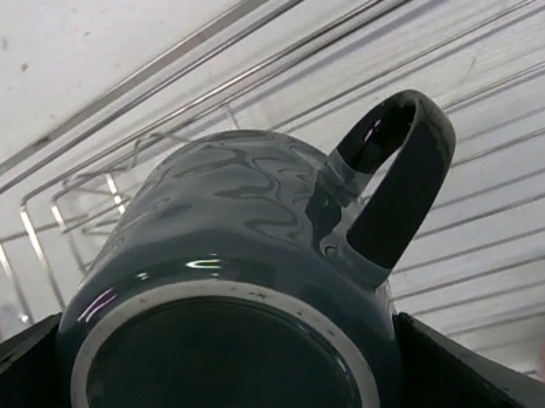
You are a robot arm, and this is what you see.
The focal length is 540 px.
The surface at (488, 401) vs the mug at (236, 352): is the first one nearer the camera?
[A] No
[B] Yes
[B]

